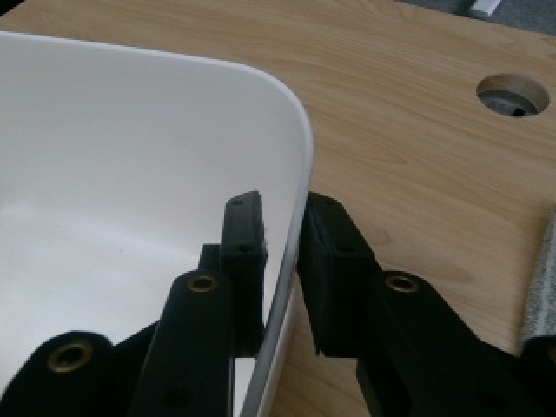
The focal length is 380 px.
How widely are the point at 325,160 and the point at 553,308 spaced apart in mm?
158

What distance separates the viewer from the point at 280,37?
1.224 ft

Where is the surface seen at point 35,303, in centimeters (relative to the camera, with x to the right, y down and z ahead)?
(-15.1, 5.9, 22.0)

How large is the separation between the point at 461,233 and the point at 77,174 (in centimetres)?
24.1

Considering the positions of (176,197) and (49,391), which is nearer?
(49,391)

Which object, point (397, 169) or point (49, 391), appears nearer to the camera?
point (49, 391)

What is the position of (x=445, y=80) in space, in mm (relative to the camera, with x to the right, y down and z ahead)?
(137, -106, 324)

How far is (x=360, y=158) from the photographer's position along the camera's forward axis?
286 mm

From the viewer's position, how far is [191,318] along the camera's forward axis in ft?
0.201

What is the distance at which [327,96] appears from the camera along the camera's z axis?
324mm

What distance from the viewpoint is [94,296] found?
0.222m

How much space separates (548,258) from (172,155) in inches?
8.20

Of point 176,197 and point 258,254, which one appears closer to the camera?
point 258,254

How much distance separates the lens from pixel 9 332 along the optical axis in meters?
0.210

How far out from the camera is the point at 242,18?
1.298ft

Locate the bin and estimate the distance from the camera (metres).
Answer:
[49, 174], 0.225 metres

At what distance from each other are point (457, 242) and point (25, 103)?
266 millimetres

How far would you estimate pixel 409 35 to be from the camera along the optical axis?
1.182 feet
